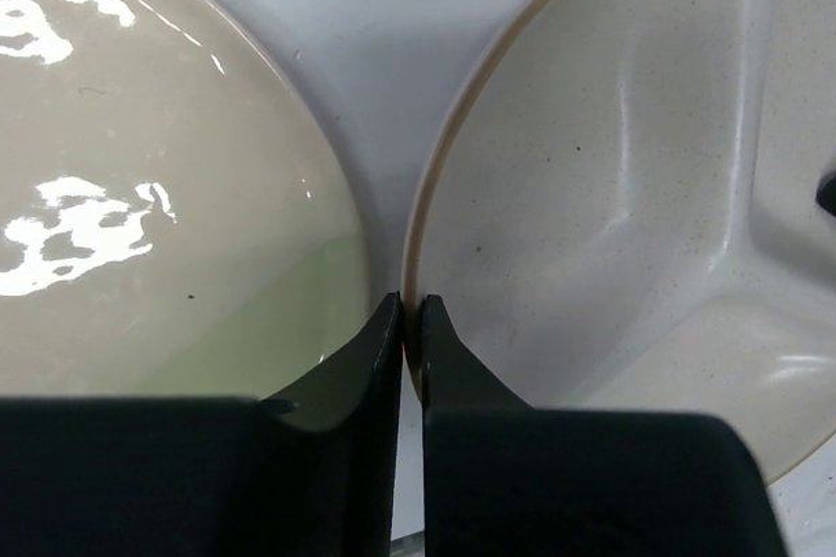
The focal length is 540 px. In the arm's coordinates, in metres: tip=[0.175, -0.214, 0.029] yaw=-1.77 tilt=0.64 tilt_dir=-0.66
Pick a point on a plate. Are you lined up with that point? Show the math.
Plate: at (624, 241)
Spot straight below the gripper: (398, 277)
Gap right in the image: about 0.077 m
Gap up in the image: about 0.006 m
Image right, in the arm's axes = (cos(yaw), sin(yaw)) = (cos(-1.77), sin(-1.77)) = (-0.198, -0.980)
Image up, in the arm's axes = (-sin(yaw), cos(yaw)) = (0.980, -0.198)
Move = gap right * image right + gap up * image up = 0.077 * (-0.198, -0.980) + 0.006 * (0.980, -0.198) = (-0.009, -0.077) m
Target = tip + move = (0.175, -0.214) + (-0.009, -0.077) = (0.166, -0.291) m
Distance to move = sqrt((-0.009)^2 + (-0.077)^2) = 0.078 m
Lined up (within 0.02 m)? 0.078 >= 0.02, so no
